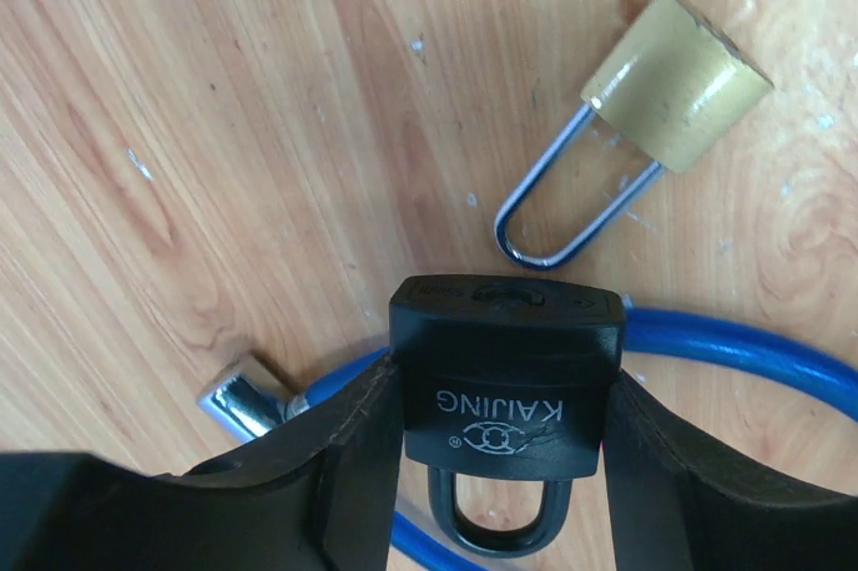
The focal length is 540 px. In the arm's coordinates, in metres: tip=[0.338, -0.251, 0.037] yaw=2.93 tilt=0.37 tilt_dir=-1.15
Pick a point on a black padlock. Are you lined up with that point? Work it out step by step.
Black padlock: pixel (505, 343)
Where the gripper would land: (507, 371)
Gap right in the picture ≈ 0.003 m
Gap up in the picture ≈ 0.022 m
Picture right, in the arm's axes = (cos(yaw), sin(yaw)) = (cos(2.93), sin(2.93)) = (-0.978, 0.210)
Picture up, in the arm's axes = (-sin(yaw), cos(yaw)) = (-0.210, -0.978)
Move = gap right × picture right + gap up × picture up = 0.003 × (-0.978, 0.210) + 0.022 × (-0.210, -0.978) = (-0.008, -0.021) m
New position = tip + move = (0.338, -0.251) + (-0.008, -0.021) = (0.330, -0.272) m
Distance to move = √((-0.008)² + (-0.021)²) = 0.022 m
Lined up (within 0.02 m)? 0.022 ≥ 0.02, so no
